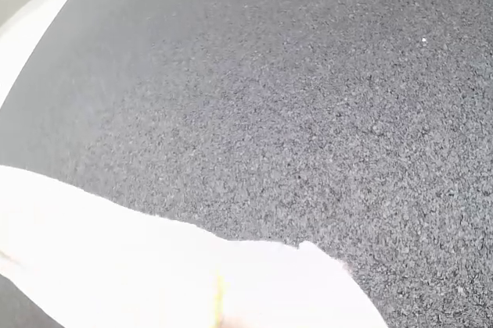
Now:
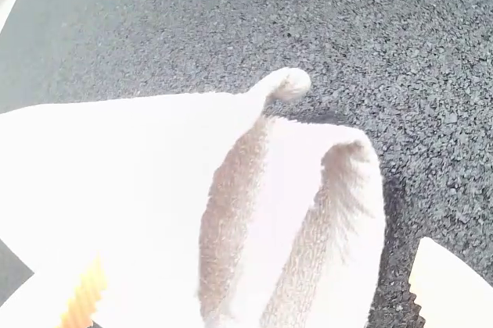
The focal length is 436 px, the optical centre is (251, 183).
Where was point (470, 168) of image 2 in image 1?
[412, 282]
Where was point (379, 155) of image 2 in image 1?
[354, 270]
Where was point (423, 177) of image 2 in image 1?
[381, 286]
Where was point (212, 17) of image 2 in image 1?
[238, 148]
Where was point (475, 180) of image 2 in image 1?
[414, 289]
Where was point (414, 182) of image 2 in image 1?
[375, 289]
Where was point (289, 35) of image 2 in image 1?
[299, 177]
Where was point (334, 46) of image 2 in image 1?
[331, 191]
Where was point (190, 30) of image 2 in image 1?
[219, 154]
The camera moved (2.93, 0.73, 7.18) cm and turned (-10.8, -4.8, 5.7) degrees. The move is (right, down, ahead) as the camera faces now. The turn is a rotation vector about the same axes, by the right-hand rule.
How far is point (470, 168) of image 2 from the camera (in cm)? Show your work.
In image 1: (412, 282)
Lens distortion: too large to triangulate
Depth ≈ 11.0 cm
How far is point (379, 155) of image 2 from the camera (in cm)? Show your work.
In image 1: (354, 270)
Lens distortion: too large to triangulate
Depth ≈ 13.0 cm
